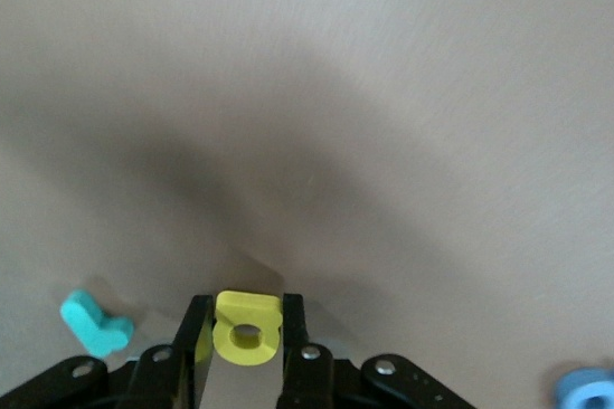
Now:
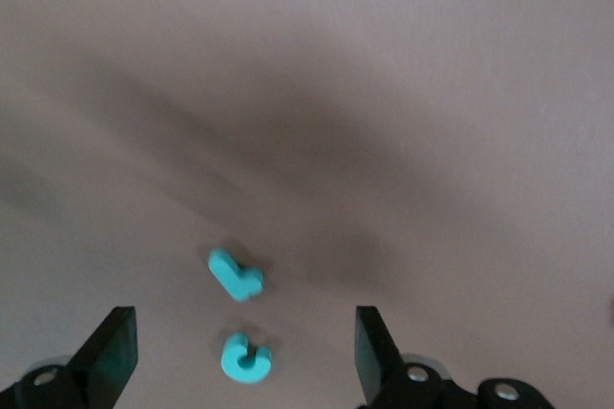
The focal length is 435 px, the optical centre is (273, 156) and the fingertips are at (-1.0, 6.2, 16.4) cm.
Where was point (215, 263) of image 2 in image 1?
[69, 308]
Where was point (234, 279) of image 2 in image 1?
[92, 330]
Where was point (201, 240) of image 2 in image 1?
[60, 280]
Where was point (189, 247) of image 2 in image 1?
[42, 287]
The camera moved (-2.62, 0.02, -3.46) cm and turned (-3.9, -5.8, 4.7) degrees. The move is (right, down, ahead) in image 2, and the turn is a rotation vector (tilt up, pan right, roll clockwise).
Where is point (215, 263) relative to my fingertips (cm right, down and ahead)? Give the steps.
Same point in image 1: (69, 308)
Lens distortion: small
Corrected for the turn = (69, 308) rotated by (3.9, 5.8, -4.7) degrees = (135, 284)
Disparity in x = 135 - 215 = -80 px
Pixels from centre = 135 - 273 = -138 px
Depth = (focal length * move right - pixels from centre * move ahead) / disparity = (435 * (-2.62) - (-138) * (-3.46)) / (-80) = (-1139.7 - 477.48) / (-80) = -1617.18 / (-80) = 20.2 cm
Right of the camera = (x - centre x) * depth / focal length = (215 - 273) * 20.2 / 435 = -2.7 cm
Down from the camera = (y - centre y) * depth / focal length = (263 - 156) * 20.2 / 435 = 5.0 cm
Offset = (right, down, depth) - fingertips = (-2.7, 5.0, 20.2) - (-1.0, 6.2, 16.4) = (-1.7, -1.2, 3.8) cm
Is that point where the fingertips would close? no
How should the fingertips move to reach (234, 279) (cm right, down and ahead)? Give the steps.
Same point in image 1: (92, 330)
Lens distortion: small
Corrected for the turn = (92, 330) rotated by (3.9, 5.8, -4.7) degrees = (158, 303)
Disparity in x = 158 - 234 = -76 px
Pixels from centre = 158 - 273 = -115 px
Depth = (focal length * move right - pixels from centre * move ahead) / disparity = (435 * (-2.62) - (-115) * (-3.46)) / (-76) = (-1139.7 - 397.9) / (-76) = -1537.6 / (-76) = 20.2 cm
Right of the camera = (x - centre x) * depth / focal length = (234 - 273) * 20.2 / 435 = -1.8 cm
Down from the camera = (y - centre y) * depth / focal length = (279 - 156) * 20.2 / 435 = 5.7 cm
Offset = (right, down, depth) - fingertips = (-1.8, 5.7, 20.2) - (-1.0, 6.2, 16.4) = (-0.8, -0.5, 3.8) cm
Is that point where the fingertips would close? no
